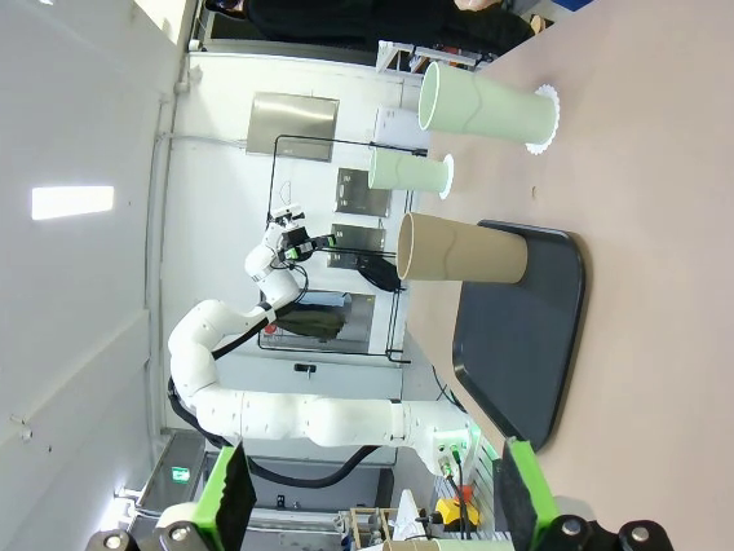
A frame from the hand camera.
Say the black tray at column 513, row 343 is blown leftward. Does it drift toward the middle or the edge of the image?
The middle
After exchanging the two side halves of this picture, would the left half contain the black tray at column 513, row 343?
Yes
